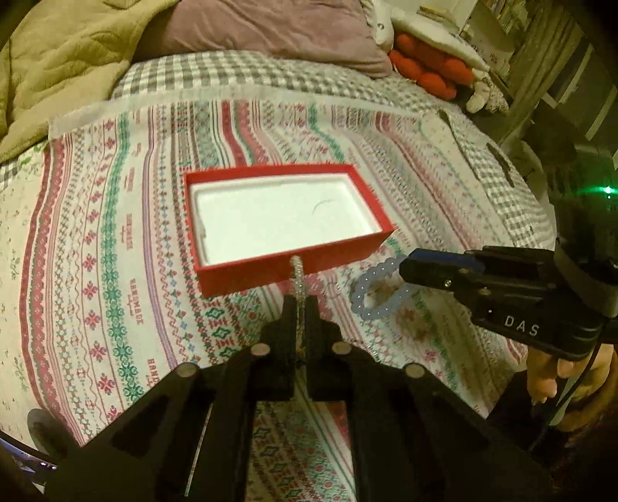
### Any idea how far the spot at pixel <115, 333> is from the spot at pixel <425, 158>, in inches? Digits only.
22

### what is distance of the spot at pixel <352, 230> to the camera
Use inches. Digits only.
9

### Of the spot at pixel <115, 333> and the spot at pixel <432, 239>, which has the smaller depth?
spot at pixel <115, 333>

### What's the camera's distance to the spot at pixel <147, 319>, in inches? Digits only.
6

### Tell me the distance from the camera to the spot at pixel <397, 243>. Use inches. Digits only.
11

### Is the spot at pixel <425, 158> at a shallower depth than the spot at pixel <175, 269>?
No.

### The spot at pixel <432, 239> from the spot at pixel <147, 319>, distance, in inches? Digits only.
14

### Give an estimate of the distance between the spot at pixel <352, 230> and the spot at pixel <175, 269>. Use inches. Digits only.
7

